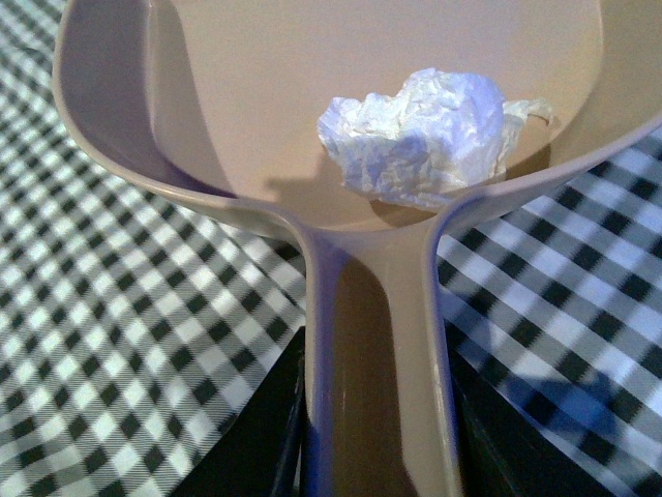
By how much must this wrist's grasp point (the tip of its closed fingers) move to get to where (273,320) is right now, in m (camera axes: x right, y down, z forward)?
(-0.035, 0.009, 0.086)

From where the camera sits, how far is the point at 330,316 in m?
0.09

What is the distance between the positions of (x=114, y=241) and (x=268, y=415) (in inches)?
7.74

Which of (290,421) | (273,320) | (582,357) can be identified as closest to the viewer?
(290,421)

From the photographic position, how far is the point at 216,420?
0.557 ft

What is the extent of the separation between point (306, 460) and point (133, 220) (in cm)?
20.1

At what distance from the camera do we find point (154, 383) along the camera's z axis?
185mm

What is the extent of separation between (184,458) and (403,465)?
12.4 cm

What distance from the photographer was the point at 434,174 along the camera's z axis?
0.15 meters

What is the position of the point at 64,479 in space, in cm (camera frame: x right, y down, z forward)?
(-11.6, 9.8, 17.8)

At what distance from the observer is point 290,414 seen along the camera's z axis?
7.1cm

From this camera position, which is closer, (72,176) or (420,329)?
(420,329)

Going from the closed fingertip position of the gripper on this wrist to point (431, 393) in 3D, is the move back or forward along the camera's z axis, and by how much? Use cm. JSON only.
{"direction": "back", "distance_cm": 2.4}

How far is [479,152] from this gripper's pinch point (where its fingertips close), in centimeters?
8.3

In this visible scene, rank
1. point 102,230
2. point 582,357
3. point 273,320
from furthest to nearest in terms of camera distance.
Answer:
point 102,230 > point 273,320 > point 582,357

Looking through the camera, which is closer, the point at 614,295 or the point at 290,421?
the point at 290,421

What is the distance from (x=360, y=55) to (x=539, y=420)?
0.532 feet

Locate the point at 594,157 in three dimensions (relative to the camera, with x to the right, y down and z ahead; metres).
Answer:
(0.056, -0.021, 0.087)

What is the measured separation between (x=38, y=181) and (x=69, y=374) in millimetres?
140

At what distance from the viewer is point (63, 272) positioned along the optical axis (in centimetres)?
22.9

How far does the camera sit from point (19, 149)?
0.28m

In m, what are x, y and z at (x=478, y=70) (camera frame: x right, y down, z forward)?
(0.061, -0.076, 0.169)

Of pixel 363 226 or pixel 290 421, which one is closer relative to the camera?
pixel 290 421

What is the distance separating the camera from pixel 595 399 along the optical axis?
0.465 feet

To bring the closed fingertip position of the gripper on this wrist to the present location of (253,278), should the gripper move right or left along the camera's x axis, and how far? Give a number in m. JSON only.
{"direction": "left", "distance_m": 0.046}

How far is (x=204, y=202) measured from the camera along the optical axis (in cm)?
9.8
